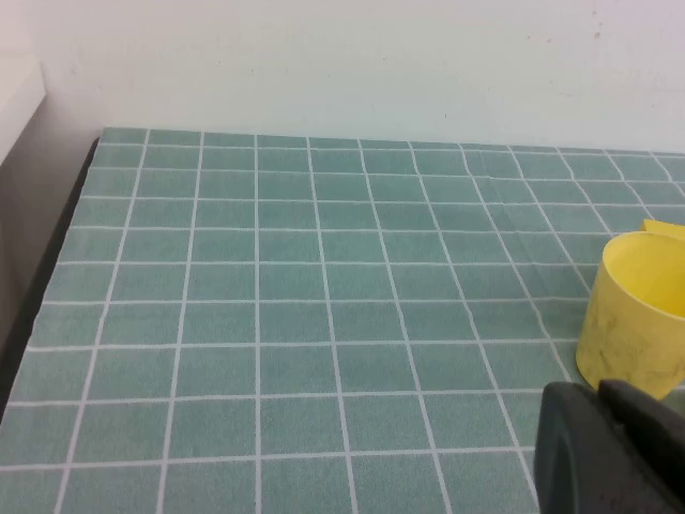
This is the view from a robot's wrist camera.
> how far apart the spot at pixel (x=444, y=346) and the spot at pixel (x=516, y=225)
In centimeters, please. Number only.
16.8
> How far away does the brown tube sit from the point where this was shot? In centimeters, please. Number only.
Brown tube not visible.
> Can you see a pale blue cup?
No.
> How far back from the lens is the spot at pixel (x=59, y=109)? In centimeters, please. Number only.
59.3
> At which pixel can you see a yellow cup, and how far away, in centimeters?
(x=634, y=315), 36.3 cm
